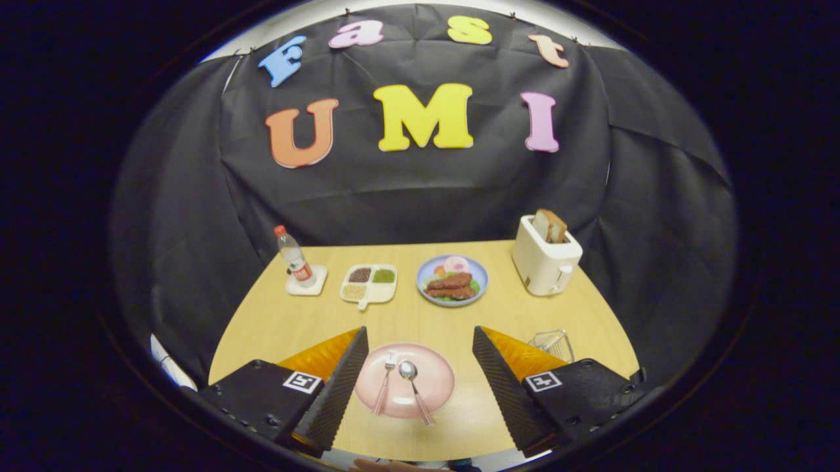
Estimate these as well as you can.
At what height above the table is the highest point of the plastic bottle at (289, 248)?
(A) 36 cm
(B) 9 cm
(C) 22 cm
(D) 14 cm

C

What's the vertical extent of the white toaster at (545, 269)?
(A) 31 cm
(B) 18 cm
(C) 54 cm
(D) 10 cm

B

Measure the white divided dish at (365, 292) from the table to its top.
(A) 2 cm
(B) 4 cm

A

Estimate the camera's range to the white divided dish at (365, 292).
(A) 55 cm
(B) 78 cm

A

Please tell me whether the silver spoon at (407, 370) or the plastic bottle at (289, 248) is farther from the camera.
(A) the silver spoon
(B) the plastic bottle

B

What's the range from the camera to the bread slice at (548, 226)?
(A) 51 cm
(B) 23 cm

A

